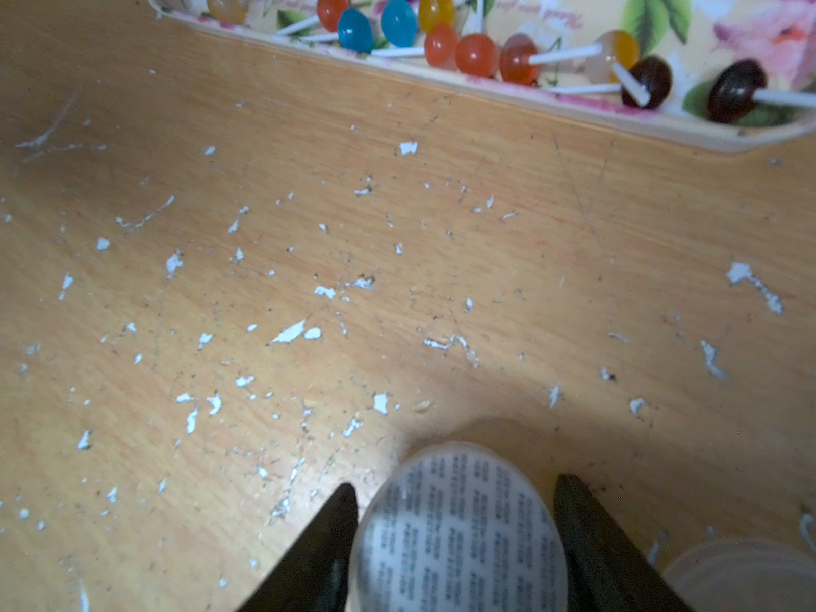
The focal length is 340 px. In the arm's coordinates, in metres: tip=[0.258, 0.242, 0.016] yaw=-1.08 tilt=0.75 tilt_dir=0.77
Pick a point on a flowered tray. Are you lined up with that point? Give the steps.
Flowered tray: pixel (813, 41)
Spot straight below the gripper: (452, 498)
Gap right in the picture: about 0.108 m
Gap up in the picture: about 0.121 m
Picture right, in the arm's axes = (cos(yaw), sin(yaw)) = (cos(-1.08), sin(-1.08)) = (0.471, -0.882)
Picture up, in the arm's axes = (-sin(yaw), cos(yaw)) = (0.882, 0.471)
Move = gap right * picture right + gap up * picture up = 0.108 * (0.471, -0.882) + 0.121 * (0.882, 0.471) = (0.158, -0.038) m
Goal = tip + move = (0.258, 0.242) + (0.158, -0.038) = (0.416, 0.204) m
Length of the move = sqrt(0.158^2 + (-0.038)^2) = 0.163 m
Lined up (within 0.02 m)? 0.163 >= 0.02, so no
